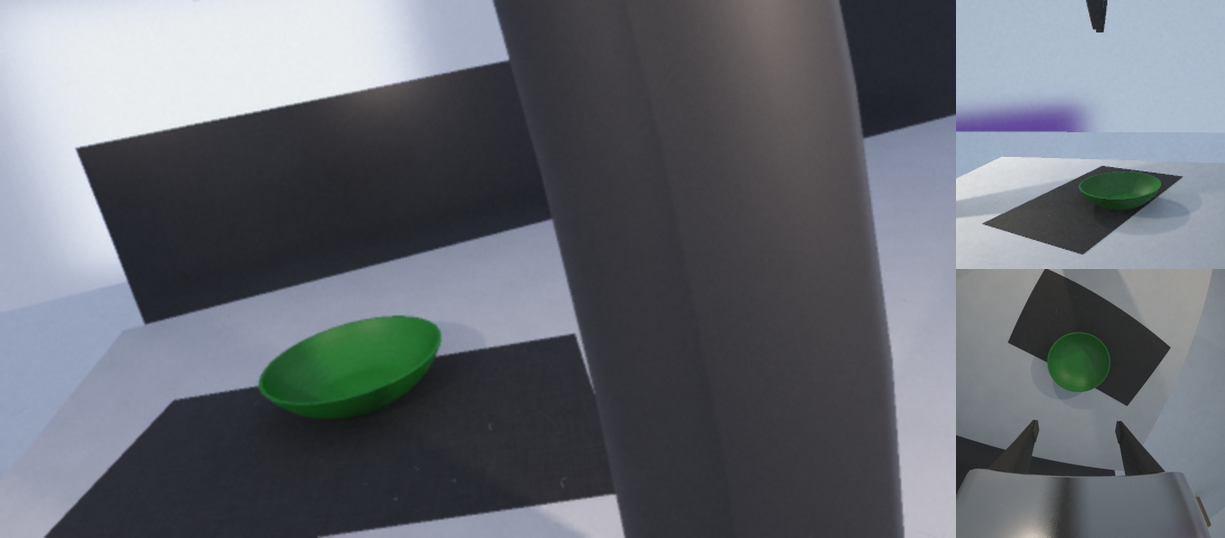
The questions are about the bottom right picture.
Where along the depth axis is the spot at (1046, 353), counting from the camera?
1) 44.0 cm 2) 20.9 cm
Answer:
1
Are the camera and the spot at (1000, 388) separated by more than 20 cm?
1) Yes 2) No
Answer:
1
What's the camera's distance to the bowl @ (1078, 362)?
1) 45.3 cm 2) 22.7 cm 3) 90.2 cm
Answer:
1
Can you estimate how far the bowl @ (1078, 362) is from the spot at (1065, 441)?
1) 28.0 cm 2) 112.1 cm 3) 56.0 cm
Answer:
1
